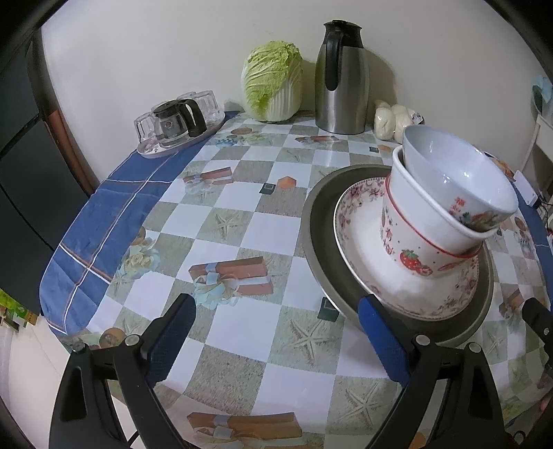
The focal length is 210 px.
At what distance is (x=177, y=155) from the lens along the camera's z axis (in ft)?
1.38

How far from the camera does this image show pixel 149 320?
20.3 centimetres

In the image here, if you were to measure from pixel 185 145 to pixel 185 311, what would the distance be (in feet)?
1.50

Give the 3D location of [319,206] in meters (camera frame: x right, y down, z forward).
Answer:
(0.043, -0.030, 0.203)

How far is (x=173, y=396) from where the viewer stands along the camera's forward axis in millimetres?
149

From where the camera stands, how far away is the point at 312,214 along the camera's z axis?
196mm

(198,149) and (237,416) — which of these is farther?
(198,149)

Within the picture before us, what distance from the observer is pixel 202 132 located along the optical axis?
44.5 cm

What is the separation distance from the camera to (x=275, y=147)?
0.39 metres

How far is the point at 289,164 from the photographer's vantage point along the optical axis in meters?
0.35

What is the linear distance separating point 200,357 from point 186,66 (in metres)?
0.73

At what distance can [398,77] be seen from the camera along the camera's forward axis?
1.197 feet

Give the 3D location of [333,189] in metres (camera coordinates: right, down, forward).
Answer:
(0.062, -0.052, 0.219)

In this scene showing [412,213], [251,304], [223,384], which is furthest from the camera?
[251,304]

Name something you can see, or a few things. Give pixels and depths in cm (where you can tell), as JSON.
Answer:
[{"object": "steel thermos jug", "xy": [342, 79]}, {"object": "metal plate", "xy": [316, 228], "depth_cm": 18.7}, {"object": "white bowl", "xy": [449, 176]}, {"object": "cabbage", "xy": [273, 83], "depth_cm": 36.6}, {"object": "strawberry bowl", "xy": [415, 242], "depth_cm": 13.3}, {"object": "floral plate", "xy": [359, 221], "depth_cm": 21.6}]

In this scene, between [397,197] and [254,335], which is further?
[254,335]

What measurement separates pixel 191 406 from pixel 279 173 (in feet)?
1.12

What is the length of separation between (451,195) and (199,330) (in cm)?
24.3
